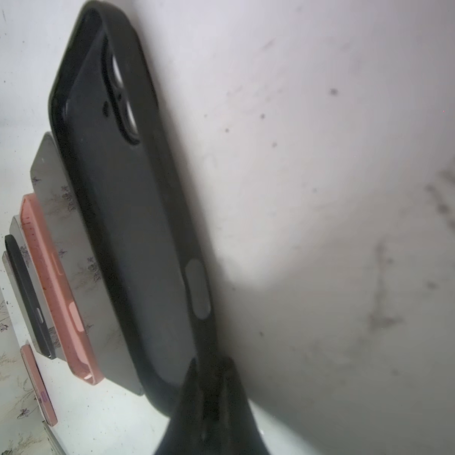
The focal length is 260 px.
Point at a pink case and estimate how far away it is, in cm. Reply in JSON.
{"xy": [56, 288], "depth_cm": 20.3}
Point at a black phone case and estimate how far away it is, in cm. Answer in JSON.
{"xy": [119, 165], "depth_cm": 10.4}
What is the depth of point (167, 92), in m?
0.083
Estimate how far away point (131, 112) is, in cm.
8.0
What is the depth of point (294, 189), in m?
0.063
